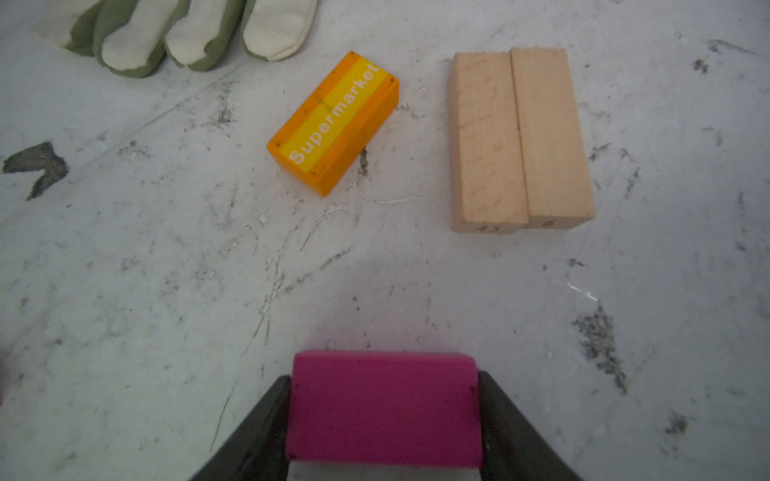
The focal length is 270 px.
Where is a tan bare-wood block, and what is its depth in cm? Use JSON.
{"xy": [487, 171], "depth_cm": 10.5}
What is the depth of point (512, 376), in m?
0.100
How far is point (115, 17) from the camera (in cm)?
13.7
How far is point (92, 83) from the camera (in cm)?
14.0
